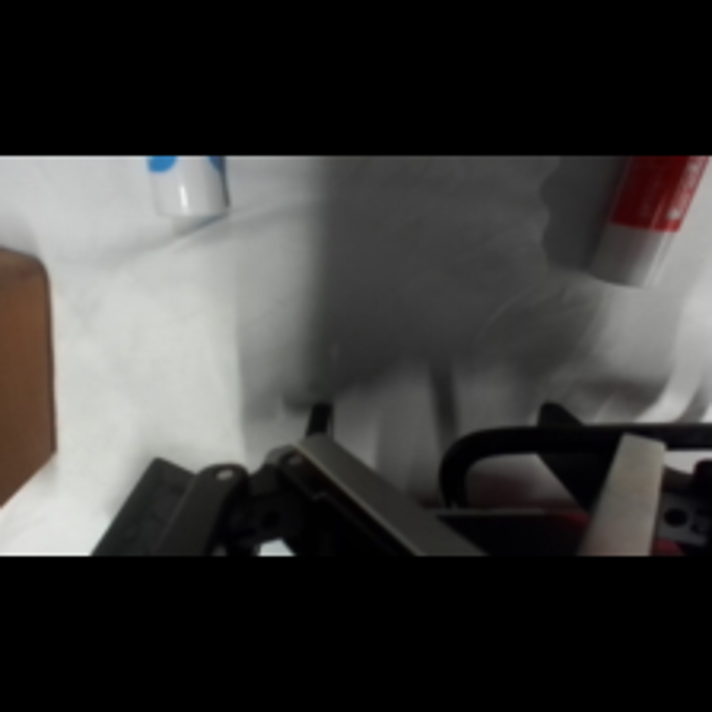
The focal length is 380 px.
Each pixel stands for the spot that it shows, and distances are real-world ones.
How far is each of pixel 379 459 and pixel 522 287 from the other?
8.9 centimetres

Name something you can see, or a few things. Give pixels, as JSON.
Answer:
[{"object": "dark loop handle", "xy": [532, 452]}]

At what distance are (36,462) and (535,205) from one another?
20.6 centimetres

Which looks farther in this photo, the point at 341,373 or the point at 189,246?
the point at 341,373

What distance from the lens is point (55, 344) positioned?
141 mm

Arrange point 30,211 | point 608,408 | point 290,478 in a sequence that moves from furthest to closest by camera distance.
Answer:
point 608,408, point 30,211, point 290,478

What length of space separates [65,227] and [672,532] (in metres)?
0.197

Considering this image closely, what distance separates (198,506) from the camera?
0.088 meters

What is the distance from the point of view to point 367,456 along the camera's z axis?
6.46 inches

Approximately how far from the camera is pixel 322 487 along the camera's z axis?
3.75 inches

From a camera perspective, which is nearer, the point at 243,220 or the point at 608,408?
the point at 243,220

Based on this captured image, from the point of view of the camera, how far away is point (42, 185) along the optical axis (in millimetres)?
117

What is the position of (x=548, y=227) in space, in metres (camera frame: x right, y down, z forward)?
(0.061, -0.043, 0.123)

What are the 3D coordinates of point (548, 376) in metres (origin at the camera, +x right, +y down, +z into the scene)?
(0.073, 0.006, 0.147)

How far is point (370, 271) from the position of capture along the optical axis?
0.129m

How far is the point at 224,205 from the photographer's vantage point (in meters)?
0.113

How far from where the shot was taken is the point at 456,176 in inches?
4.57

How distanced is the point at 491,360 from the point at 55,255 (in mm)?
154
